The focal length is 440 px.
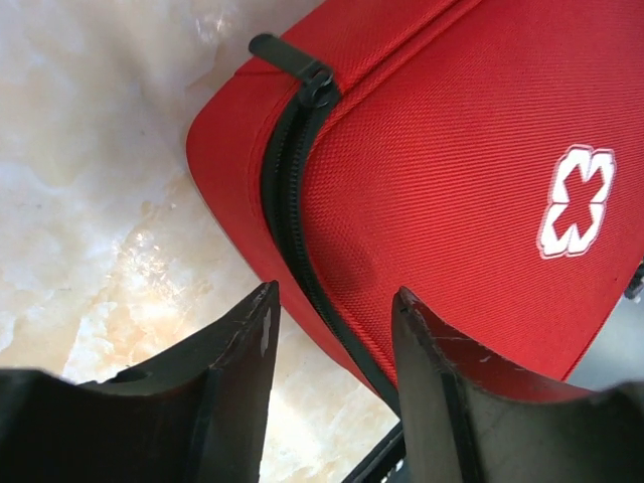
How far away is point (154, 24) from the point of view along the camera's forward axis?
18.3 cm

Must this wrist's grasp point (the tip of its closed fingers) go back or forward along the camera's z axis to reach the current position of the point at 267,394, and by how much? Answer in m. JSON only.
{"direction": "back", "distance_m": 0.023}

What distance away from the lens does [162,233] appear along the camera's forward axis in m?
0.210

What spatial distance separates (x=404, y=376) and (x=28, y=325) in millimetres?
165

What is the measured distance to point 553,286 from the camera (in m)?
0.216

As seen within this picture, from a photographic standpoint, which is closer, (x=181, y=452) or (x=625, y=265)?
(x=181, y=452)

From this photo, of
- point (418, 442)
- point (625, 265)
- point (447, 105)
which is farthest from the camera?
point (625, 265)

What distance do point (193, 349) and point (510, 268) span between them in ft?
0.500

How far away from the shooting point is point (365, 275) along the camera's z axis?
0.516 ft

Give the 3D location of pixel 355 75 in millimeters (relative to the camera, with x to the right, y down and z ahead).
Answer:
(11, -53, 138)

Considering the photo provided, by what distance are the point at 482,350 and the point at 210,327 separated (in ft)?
0.202

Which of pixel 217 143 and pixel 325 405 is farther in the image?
pixel 325 405

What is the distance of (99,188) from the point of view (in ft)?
0.622

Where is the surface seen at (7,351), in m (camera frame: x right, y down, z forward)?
(-0.135, 0.047, 0.188)

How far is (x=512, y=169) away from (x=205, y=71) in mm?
142

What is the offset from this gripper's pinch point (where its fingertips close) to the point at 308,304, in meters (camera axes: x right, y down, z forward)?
(-0.009, 0.005, 0.018)

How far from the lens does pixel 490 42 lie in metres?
0.158

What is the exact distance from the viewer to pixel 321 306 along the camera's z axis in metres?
0.156

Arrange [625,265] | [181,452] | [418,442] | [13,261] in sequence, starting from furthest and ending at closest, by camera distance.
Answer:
[625,265]
[13,261]
[418,442]
[181,452]

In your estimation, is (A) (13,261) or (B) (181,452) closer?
(B) (181,452)

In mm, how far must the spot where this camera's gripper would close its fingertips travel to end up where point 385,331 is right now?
34

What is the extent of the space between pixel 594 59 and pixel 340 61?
128 mm

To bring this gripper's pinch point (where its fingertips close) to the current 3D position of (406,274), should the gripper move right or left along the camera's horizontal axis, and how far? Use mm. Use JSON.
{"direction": "right", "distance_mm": 28}

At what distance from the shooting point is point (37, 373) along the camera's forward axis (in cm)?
3.6

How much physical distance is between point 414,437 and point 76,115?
0.173 meters

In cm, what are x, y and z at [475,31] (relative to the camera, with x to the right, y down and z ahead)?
(5.5, -7.5, 15.4)

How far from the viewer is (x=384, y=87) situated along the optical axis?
14.2cm
